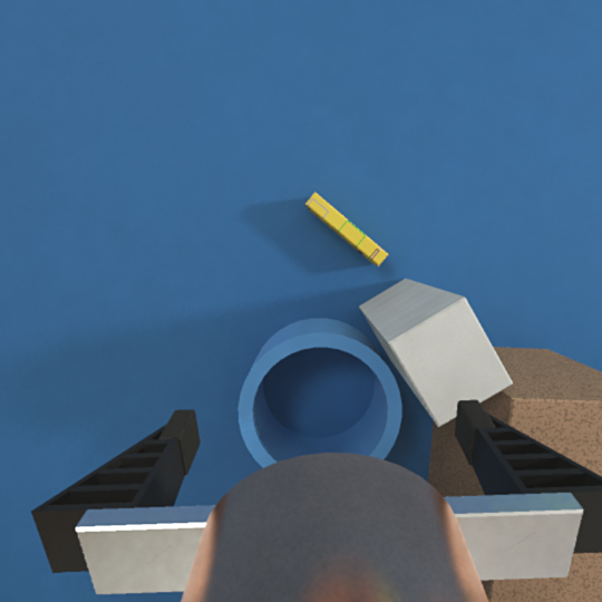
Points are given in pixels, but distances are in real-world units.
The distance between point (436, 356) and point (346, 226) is 4 inches.
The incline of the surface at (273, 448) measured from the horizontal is 90 deg.
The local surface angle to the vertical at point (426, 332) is 90 deg.
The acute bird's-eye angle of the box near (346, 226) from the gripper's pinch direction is 41 deg.
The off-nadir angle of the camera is 7 deg.
